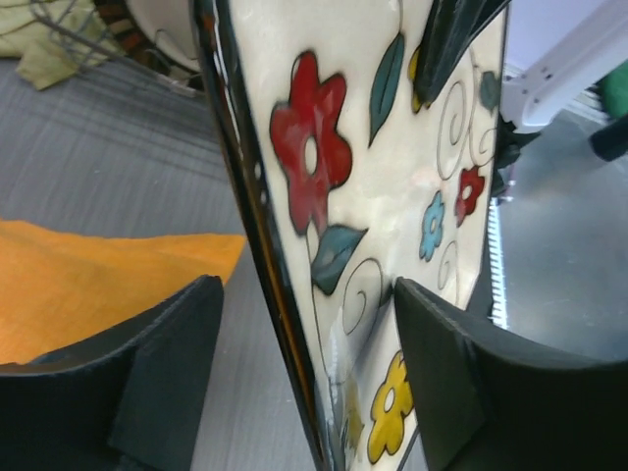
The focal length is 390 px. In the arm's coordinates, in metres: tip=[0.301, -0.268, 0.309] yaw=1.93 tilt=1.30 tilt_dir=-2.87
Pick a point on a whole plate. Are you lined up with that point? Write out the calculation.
Whole plate: pixel (147, 26)
Spot straight below the gripper: (306, 284)
Error right in the image ≈ -0.127 m
Error up in the image ≈ 0.347 m
Image right, in the arm's axes = (cos(yaw), sin(yaw)) = (cos(1.93), sin(1.93)) = (-0.352, 0.936)
Image up, in the arm's axes = (-sin(yaw), cos(yaw)) = (-0.936, -0.352)
Move = error right · image right + error up · image up = -0.127 · (-0.352, 0.936) + 0.347 · (-0.936, -0.352) = (-0.280, -0.241) m
New position = tip + move = (0.301, -0.268) + (-0.280, -0.241) = (0.021, -0.509) m
Length of the move = √((-0.280)² + (-0.241)²) = 0.369 m
Lined up (within 0.02 m)? 0.369 ≥ 0.02, so no
